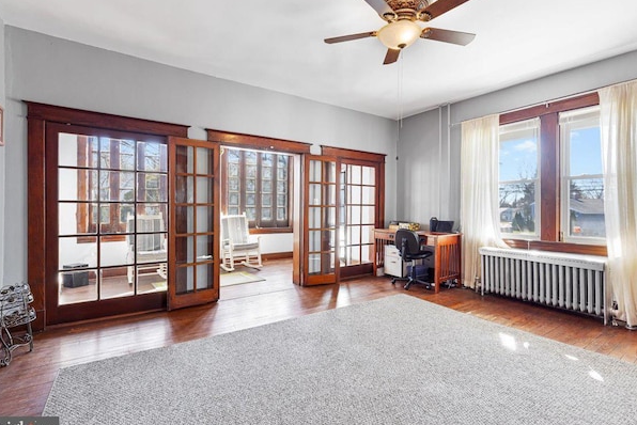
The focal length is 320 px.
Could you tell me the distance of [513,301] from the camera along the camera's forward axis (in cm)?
417

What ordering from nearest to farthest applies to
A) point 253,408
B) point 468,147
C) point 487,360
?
point 253,408, point 487,360, point 468,147

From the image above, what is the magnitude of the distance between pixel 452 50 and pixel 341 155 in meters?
2.40

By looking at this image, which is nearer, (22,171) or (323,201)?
(22,171)

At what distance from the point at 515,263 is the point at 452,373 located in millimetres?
2498

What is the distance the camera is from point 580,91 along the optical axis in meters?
3.67

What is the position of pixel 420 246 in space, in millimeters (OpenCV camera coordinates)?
(1584, 521, 4847)

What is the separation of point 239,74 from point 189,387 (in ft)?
11.6

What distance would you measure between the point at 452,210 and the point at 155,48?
4652 millimetres

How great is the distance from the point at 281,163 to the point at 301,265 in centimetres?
362

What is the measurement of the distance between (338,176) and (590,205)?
11.1 feet

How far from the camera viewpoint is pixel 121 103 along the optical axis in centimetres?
356

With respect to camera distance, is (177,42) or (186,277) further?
(186,277)

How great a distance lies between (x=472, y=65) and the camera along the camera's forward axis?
3.75 m

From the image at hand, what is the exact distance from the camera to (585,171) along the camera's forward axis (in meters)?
3.76

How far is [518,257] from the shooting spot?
13.2ft

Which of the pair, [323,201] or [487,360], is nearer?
[487,360]

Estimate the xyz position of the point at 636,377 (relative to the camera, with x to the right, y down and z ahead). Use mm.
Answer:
(2275, 1181, 2196)

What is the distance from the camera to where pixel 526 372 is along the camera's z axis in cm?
227

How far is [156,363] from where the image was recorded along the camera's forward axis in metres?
2.47

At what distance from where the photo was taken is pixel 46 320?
3236mm

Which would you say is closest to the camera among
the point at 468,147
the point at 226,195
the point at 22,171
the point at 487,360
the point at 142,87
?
the point at 487,360

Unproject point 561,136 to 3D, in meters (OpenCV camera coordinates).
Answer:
(3.10, -0.97, 3.95)
